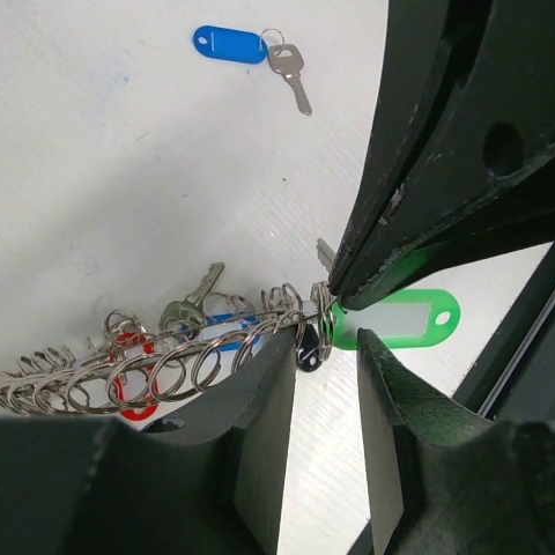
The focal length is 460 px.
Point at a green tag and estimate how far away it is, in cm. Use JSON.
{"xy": [413, 318], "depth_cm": 15.8}
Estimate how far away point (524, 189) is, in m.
0.099
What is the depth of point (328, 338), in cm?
15.2
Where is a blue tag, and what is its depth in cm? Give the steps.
Pixel: (220, 43)
Edges: (194, 39), (266, 51)
Size in pixels = √((266 - 194)² + (51 - 39)²) = 73 px
Actual size ≈ 4.7 cm
Depth = focal length × actual size / size in pixels = 460 × 4.7 / 73 = 29.6 cm
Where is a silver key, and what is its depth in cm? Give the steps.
Pixel: (285, 57)
Edges: (278, 45), (312, 112)
Size in pixels = √((312 - 278)² + (112 - 45)²) = 75 px
Actual size ≈ 5.2 cm
Depth = focal length × actual size / size in pixels = 460 × 5.2 / 75 = 31.9 cm
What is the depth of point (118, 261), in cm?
25.6
